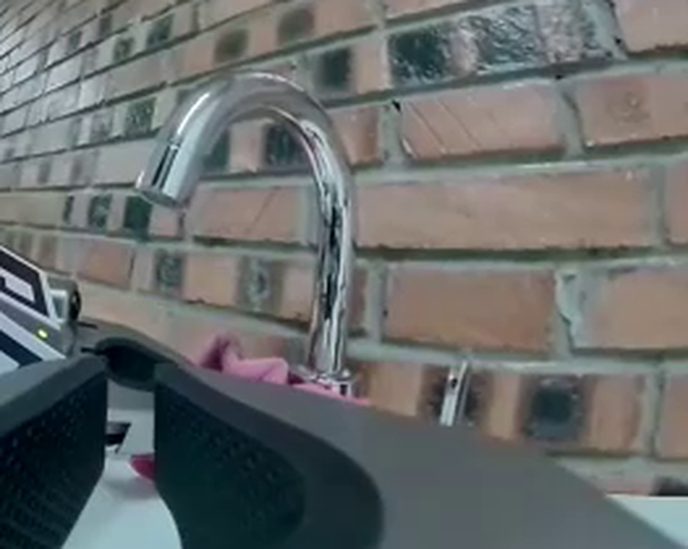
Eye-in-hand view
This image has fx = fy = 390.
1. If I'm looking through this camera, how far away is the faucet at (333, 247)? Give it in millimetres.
241
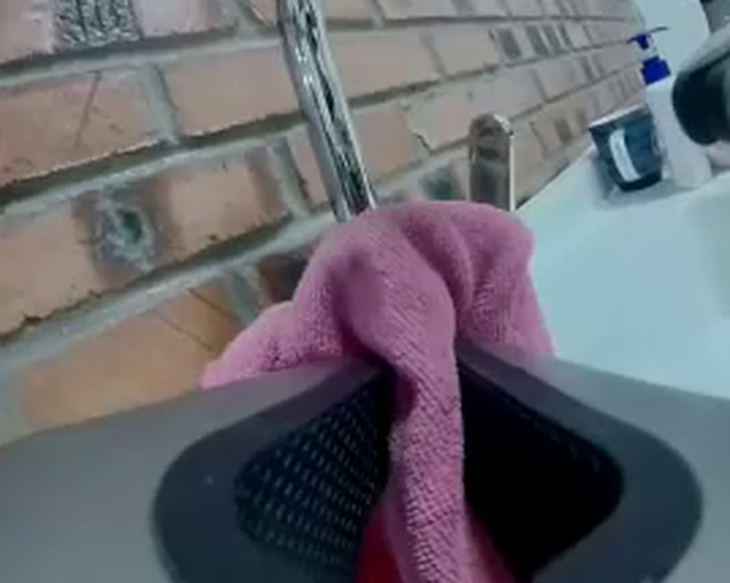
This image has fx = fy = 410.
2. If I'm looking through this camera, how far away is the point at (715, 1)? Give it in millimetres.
487
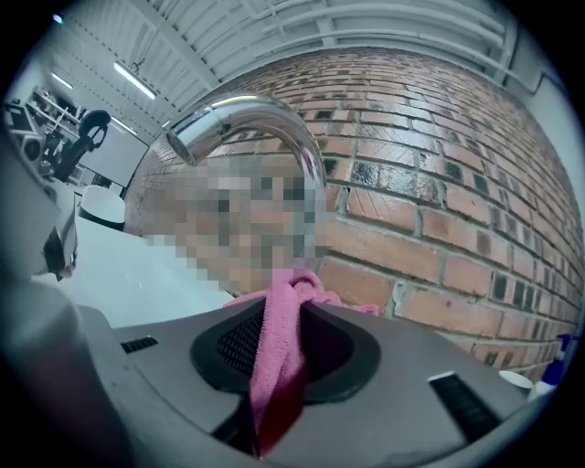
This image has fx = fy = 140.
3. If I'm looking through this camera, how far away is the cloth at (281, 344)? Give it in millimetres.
75
